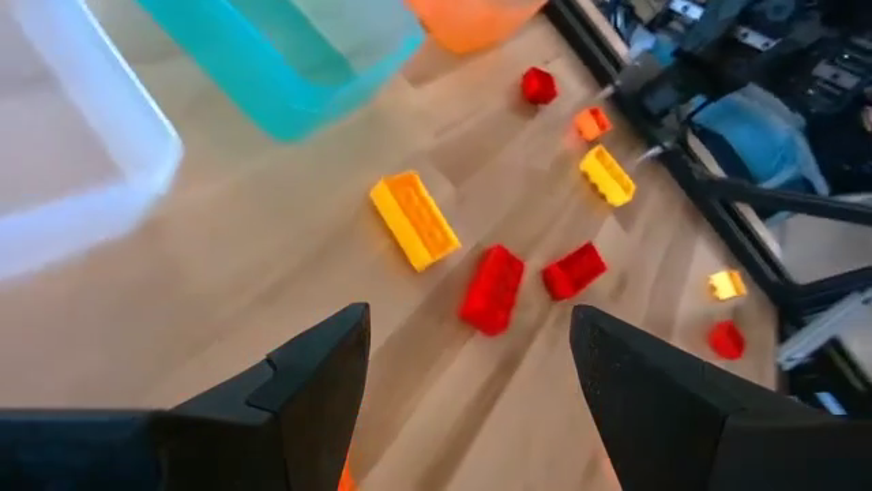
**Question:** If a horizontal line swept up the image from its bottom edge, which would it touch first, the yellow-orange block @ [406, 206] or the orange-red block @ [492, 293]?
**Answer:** the orange-red block

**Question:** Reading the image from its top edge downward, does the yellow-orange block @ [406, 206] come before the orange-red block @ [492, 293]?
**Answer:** yes

